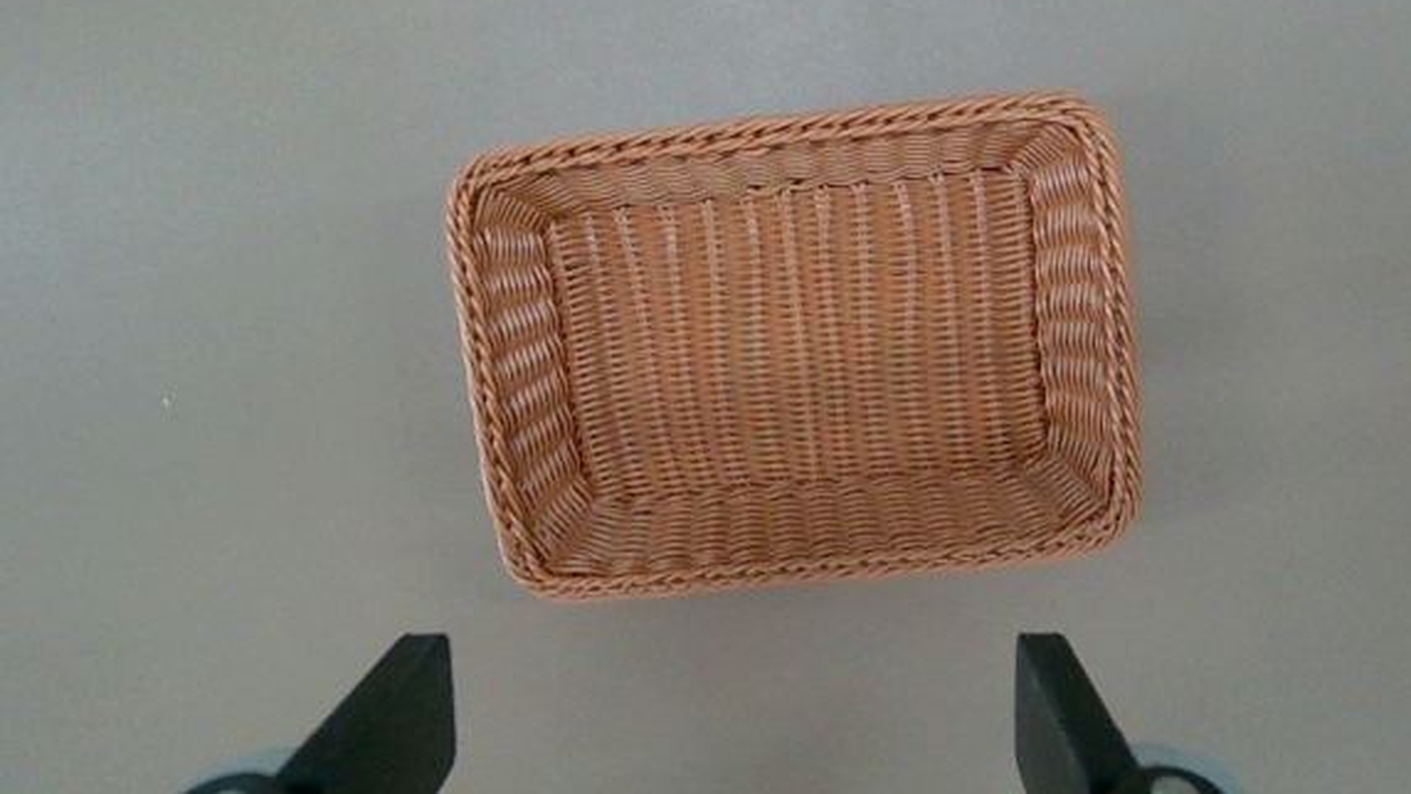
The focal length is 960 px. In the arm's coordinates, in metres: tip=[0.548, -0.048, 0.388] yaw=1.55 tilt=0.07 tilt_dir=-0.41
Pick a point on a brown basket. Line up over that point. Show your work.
Brown basket: at (780, 346)
Going straight down, the gripper lands at: (798, 298)
Error right in the image ≈ -0.010 m
Error up in the image ≈ -0.027 m
Image right, in the arm's axes = (cos(yaw), sin(yaw)) = (cos(1.55), sin(1.55)) = (0.021, 1.000)
Image up, in the arm's axes = (-sin(yaw), cos(yaw)) = (-1.000, 0.021)
Move = error right × image right + error up × image up = -0.010 × (0.021, 1.000) + (-0.027) × (-1.000, 0.021) = (0.027, -0.011) m
Goal = tip + move = (0.548, -0.048) + (0.027, -0.011) = (0.575, -0.059) m
Length of the move = √(0.027² + (-0.011)²) = 0.029 m
Lined up already (within 0.02 m)? 0.029 ≥ 0.02, so no
